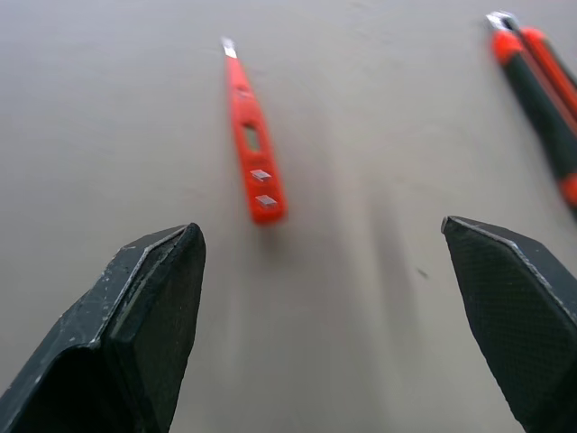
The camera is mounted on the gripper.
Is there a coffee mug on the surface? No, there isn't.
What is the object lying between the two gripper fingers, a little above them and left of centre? A voltage tester pen
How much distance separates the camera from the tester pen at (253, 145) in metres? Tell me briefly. Around 0.165 m.
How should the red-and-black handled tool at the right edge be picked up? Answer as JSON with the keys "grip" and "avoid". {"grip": "hold it firmly around the handle", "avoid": "pressing on or grabbing the metal tip"}
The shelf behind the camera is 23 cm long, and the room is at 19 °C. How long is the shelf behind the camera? 23 cm
